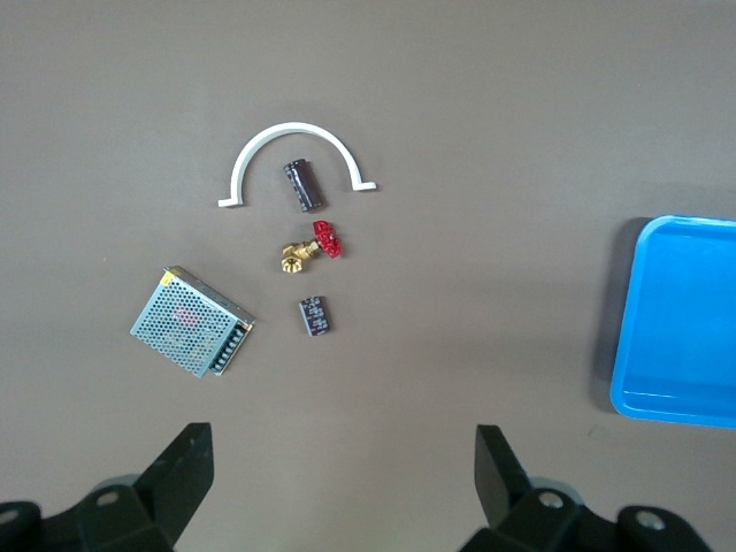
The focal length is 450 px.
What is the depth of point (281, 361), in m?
0.612
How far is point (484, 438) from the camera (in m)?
0.141
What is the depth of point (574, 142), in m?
0.561
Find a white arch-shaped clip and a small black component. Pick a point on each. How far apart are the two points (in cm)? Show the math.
White arch-shaped clip: at (271, 132), depth ≈ 55.1 cm
Small black component: at (300, 173), depth ≈ 55.1 cm
Offset in the image plane ≈ 6.2 cm
Depth offset = 55.1 - 55.1 = 0.0 cm
Total distance = sqrt(offset in the image plane^2 + depth offset^2) = sqrt(6.2^2 + 0.0^2) = 6.2 cm
